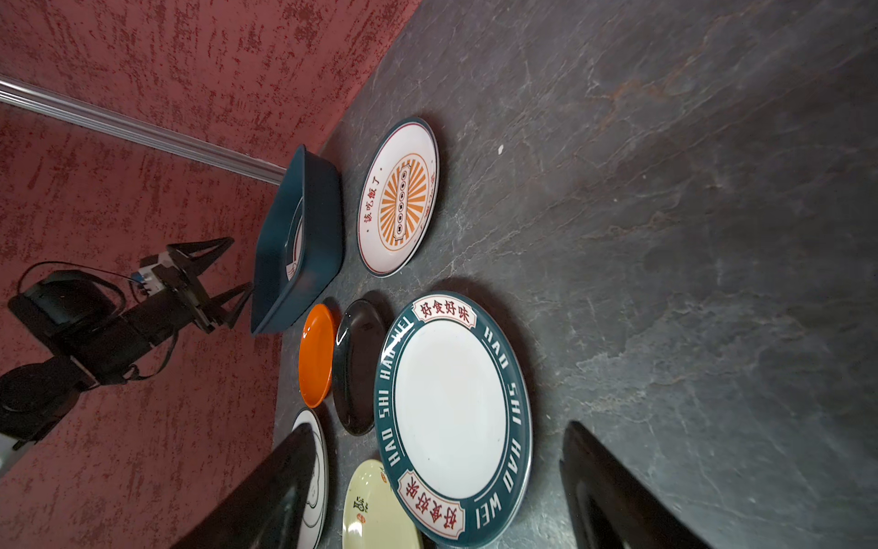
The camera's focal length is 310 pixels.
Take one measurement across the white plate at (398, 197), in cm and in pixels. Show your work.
Real size ≈ 17.9 cm
Edge pixels: (384, 276), (411, 118)
Size in the image = √((411 − 384)² + (276 − 118)²) = 160 px
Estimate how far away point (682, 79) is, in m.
0.171
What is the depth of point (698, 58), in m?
0.166
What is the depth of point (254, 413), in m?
0.701
